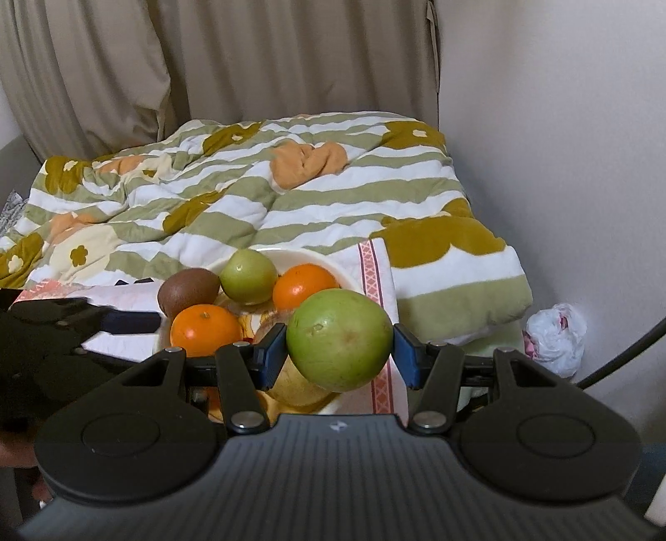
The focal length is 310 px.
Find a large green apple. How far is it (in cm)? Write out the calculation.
Position in the image: (338, 335)
Edge pixels: (294, 313), (384, 365)
Apparent size = √((384 − 294)² + (365 − 313)²) = 104 px
Physical size ≈ 4.3 cm
Distance from the camera = focal length × physical size ÷ apparent size = 310 × 4.3 ÷ 104 = 12.8 cm
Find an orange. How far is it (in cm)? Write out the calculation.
Position in the image: (308, 279)
Edge pixels: (272, 298), (328, 271)
Apparent size = √((328 − 272)² + (298 − 271)²) = 62 px
Physical size ≈ 5.6 cm
Distance from the camera = focal length × physical size ÷ apparent size = 310 × 5.6 ÷ 62 = 28.0 cm
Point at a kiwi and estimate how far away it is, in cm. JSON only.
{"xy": [188, 288], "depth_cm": 25.1}
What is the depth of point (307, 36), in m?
1.02
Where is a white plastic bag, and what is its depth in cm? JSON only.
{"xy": [556, 331], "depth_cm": 50.6}
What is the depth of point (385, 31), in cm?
101.9
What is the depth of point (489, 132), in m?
0.79
